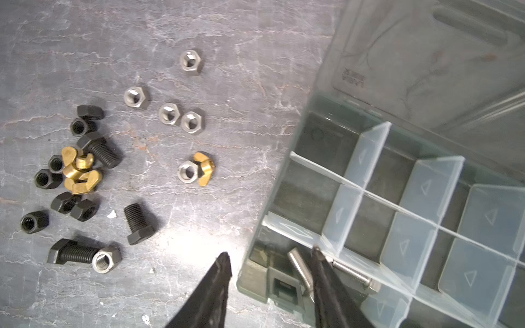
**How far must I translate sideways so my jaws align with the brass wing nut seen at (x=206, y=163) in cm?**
7.5 centimeters to the left

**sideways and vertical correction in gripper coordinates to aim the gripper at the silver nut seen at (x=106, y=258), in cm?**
19.8 centimeters to the left, then 11.2 centimeters down

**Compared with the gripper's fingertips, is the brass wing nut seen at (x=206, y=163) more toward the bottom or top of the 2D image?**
top

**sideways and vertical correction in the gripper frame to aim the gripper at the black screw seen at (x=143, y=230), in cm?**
14.3 centimeters to the left, then 7.1 centimeters down

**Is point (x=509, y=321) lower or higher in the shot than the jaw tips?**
lower

